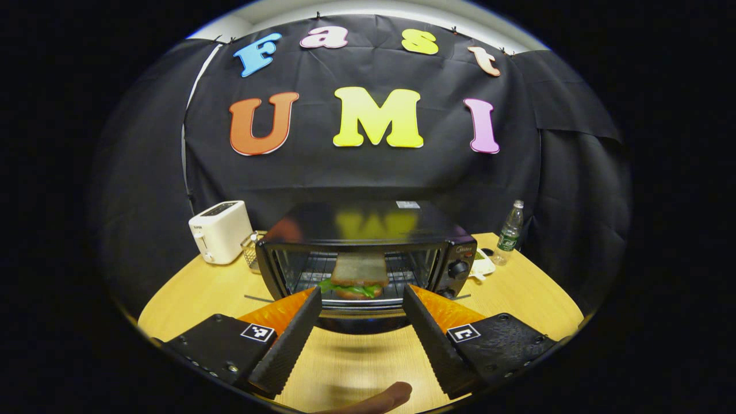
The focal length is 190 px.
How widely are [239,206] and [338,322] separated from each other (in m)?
0.478

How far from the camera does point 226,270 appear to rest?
37.3cm

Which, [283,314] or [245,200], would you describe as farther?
[245,200]

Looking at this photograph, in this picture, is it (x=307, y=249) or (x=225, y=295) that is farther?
(x=225, y=295)

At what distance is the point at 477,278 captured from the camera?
1.186 ft

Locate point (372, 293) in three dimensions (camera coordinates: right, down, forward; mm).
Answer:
(13, 158, 283)

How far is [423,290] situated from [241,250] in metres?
0.550

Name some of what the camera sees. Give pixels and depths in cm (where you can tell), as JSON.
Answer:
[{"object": "water bottle", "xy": [510, 232]}, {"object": "white toaster", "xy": [220, 231], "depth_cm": 37.3}, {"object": "wire basket", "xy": [251, 250]}, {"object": "desk", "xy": [517, 299]}]

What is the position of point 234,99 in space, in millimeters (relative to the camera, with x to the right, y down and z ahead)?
(-529, -517, 459)

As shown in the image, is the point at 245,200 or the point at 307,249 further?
the point at 245,200

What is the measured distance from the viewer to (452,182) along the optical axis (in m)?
0.624

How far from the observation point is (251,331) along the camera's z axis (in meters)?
0.057

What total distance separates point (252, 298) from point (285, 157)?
0.504 meters

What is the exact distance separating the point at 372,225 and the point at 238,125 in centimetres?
68.1

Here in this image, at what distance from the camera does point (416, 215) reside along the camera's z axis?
315 millimetres

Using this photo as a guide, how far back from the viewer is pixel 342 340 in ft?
0.776

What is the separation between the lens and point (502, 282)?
1.087 feet

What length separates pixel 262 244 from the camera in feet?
0.708
